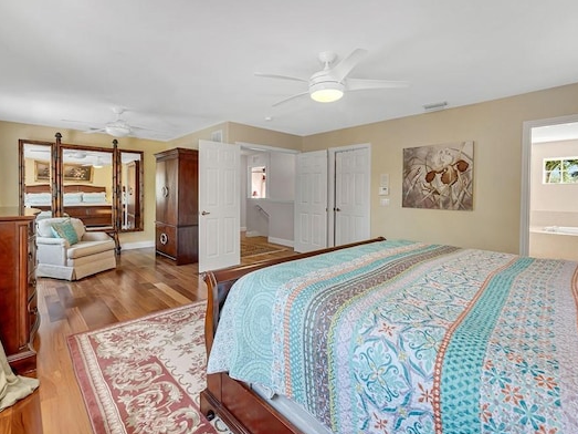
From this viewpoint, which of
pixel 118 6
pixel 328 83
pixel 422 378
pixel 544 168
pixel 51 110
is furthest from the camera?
pixel 544 168

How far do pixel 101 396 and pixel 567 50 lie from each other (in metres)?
4.54

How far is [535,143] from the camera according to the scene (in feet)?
22.1

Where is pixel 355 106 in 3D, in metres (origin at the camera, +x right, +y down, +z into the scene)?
(0.94, -1.58, 4.20)

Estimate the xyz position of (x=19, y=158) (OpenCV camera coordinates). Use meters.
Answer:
(-4.78, -1.03, 4.80)

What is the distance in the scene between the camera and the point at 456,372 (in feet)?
2.68

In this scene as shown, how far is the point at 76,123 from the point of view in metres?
4.82

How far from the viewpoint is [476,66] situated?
117 inches

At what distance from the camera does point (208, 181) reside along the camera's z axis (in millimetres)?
4536

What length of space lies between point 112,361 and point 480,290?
243 cm

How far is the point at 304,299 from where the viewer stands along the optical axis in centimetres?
122

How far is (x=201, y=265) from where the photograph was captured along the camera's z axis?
14.8ft

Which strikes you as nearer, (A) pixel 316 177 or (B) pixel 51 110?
(B) pixel 51 110

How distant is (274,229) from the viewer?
784cm

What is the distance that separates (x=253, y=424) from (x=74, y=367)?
1.53 meters

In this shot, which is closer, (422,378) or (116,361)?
(422,378)

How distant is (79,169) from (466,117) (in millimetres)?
6650

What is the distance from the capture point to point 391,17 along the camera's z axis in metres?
2.14

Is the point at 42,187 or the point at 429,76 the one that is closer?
the point at 429,76

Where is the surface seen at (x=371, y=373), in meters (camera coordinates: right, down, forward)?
(0.26, 0.50, 0.94)

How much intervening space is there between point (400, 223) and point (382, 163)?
1.03 metres

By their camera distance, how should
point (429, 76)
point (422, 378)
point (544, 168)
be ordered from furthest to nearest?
point (544, 168) > point (429, 76) > point (422, 378)

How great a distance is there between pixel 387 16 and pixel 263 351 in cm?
236
